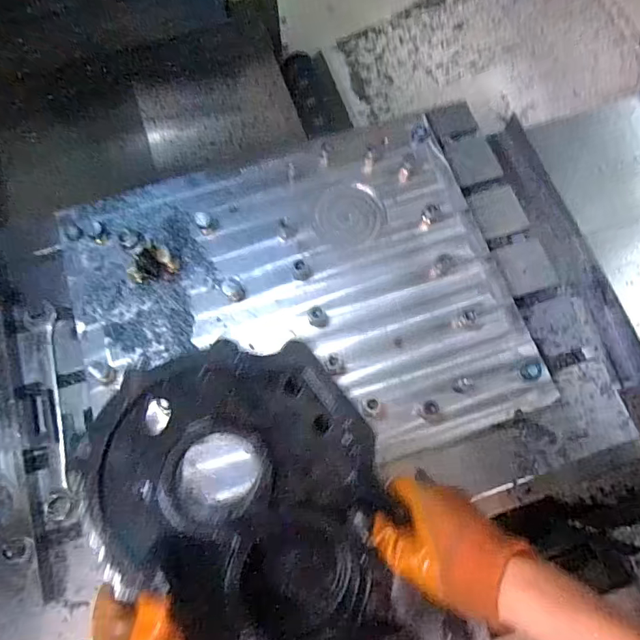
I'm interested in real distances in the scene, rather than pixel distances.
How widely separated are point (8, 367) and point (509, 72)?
1.47m

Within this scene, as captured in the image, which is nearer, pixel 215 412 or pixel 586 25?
pixel 215 412

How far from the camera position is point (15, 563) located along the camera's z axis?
0.56 m

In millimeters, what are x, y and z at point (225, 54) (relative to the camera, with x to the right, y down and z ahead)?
(-257, -724, 1252)

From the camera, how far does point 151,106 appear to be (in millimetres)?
1196

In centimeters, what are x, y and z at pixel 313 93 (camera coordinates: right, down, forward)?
(-2.0, -73.8, 149.7)

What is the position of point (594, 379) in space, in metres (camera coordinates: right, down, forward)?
(0.390, 0.085, 0.653)

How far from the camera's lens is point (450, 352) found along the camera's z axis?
631mm

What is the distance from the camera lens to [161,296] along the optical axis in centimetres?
65.5

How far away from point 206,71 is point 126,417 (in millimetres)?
1176

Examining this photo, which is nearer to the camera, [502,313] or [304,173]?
[502,313]

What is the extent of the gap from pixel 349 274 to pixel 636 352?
51.7 cm

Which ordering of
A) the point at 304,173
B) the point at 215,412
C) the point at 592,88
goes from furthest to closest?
1. the point at 592,88
2. the point at 304,173
3. the point at 215,412

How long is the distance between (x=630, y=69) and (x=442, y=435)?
4.143 ft

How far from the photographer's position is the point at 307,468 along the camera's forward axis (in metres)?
0.39

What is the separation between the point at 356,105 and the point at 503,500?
1202 mm

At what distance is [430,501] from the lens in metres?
0.37

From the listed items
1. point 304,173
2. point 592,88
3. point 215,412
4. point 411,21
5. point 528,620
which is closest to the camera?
point 528,620

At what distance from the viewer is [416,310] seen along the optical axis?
25.76 inches

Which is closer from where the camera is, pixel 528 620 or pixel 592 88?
pixel 528 620

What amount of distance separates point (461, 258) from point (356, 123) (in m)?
0.89

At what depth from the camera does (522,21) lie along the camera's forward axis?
4.525 feet

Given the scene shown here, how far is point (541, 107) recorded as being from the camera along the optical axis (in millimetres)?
1317
